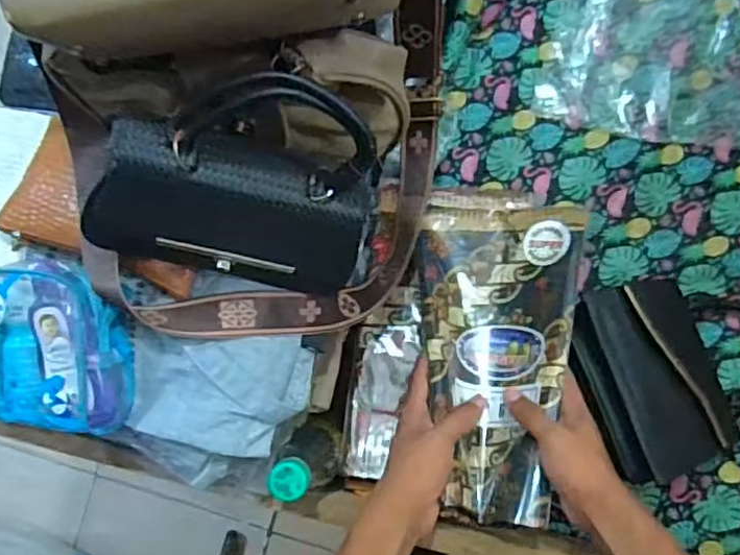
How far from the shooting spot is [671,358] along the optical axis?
25.88 inches

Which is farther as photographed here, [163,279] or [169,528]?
[169,528]

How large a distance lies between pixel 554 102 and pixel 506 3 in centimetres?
12.4

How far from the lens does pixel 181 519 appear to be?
1375 mm

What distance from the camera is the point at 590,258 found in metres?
0.764

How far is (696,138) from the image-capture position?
772 millimetres

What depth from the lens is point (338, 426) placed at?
0.639 metres

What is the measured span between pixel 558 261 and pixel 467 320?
0.104 meters

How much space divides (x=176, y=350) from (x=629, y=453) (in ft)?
1.471

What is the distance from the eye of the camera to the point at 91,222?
0.453 m

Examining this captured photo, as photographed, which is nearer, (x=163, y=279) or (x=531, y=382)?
(x=163, y=279)

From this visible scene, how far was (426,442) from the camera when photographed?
1.718ft

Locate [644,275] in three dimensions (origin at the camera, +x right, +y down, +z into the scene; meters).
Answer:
(0.308, 0.000, 0.749)

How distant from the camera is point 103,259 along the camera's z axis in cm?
49.3

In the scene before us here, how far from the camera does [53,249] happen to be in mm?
568

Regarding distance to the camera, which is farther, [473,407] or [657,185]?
[657,185]

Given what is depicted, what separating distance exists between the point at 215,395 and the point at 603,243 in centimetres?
48.4

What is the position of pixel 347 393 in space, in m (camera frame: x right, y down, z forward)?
(-0.023, 0.117, 0.651)

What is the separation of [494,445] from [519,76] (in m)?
0.442

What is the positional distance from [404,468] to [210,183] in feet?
0.868

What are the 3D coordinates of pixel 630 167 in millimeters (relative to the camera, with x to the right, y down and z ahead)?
(296, -123, 771)

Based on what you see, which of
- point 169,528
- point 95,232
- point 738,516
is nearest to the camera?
point 95,232

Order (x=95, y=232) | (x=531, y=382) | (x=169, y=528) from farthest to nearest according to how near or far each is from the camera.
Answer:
(x=169, y=528) → (x=531, y=382) → (x=95, y=232)
